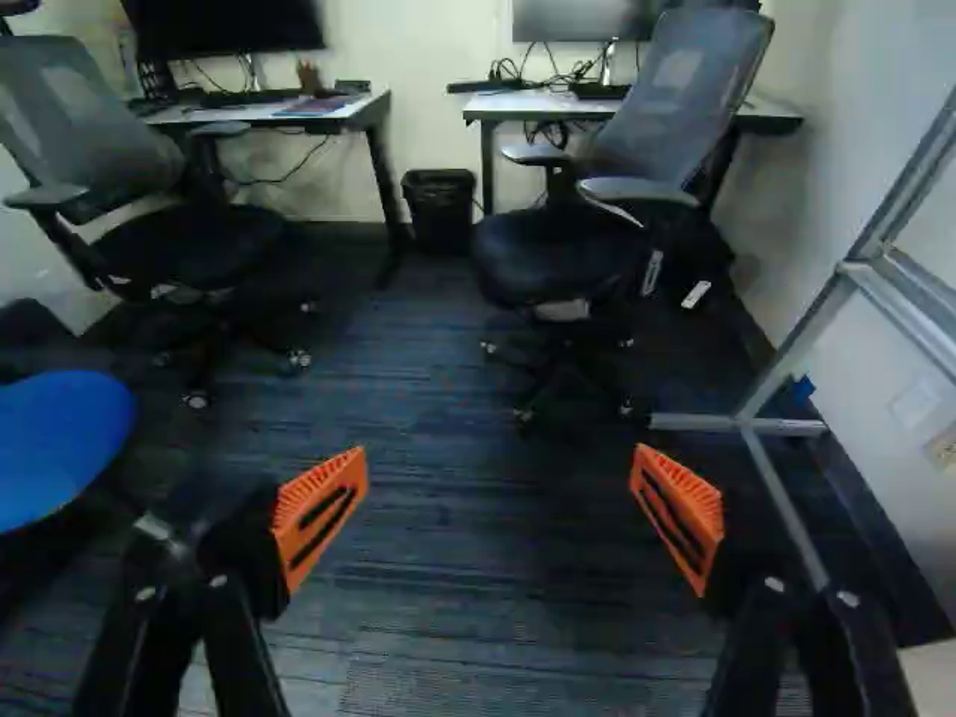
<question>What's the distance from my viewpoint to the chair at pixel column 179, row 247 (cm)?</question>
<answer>108.8 cm</answer>
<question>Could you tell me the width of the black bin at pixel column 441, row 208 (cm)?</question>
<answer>32.2 cm</answer>
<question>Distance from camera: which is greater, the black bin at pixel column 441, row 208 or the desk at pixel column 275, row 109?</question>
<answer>the black bin</answer>
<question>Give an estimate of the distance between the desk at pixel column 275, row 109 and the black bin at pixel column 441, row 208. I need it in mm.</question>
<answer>772 mm</answer>
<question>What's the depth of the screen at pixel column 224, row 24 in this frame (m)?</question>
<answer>1.407 m</answer>
